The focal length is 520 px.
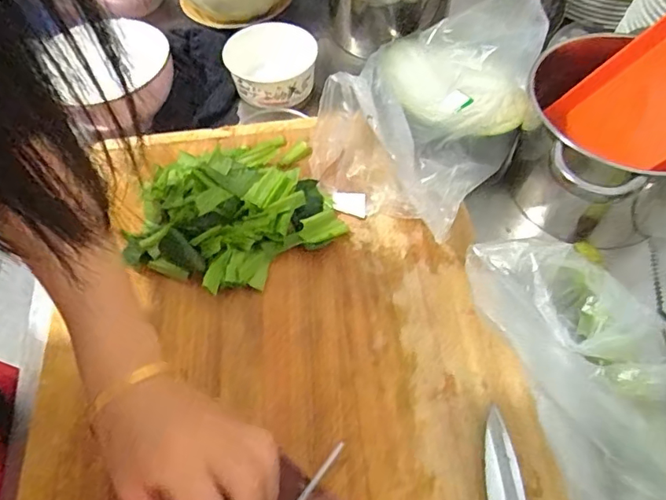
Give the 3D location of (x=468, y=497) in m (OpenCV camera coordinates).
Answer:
(0.093, 0.170, 0.361)

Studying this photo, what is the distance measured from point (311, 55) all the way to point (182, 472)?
44.3 cm

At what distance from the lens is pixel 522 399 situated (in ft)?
1.281

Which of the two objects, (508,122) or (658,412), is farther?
(508,122)

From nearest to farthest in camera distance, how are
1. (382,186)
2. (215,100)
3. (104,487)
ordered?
(104,487), (382,186), (215,100)

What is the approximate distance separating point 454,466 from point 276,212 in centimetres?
24.4

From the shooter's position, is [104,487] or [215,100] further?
[215,100]

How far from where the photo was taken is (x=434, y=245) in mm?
467

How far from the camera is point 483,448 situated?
0.375 m

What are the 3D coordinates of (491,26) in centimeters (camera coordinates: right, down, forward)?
(15.8, -22.3, 50.5)

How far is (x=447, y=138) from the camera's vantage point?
0.448 metres

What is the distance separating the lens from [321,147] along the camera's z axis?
1.700 feet

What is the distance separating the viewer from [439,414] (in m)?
0.392

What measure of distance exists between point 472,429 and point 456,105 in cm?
27.9

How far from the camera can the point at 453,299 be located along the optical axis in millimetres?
441

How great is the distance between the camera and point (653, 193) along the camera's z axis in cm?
44.2

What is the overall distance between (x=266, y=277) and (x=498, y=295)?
197mm

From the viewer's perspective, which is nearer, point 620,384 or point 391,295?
point 620,384

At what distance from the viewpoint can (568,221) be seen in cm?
49.0

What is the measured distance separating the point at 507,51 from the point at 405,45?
110 millimetres

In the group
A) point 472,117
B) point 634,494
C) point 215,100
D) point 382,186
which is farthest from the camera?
point 215,100

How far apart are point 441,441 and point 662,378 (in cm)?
15.5

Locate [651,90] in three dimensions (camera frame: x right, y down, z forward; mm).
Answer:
(332, -167, 525)
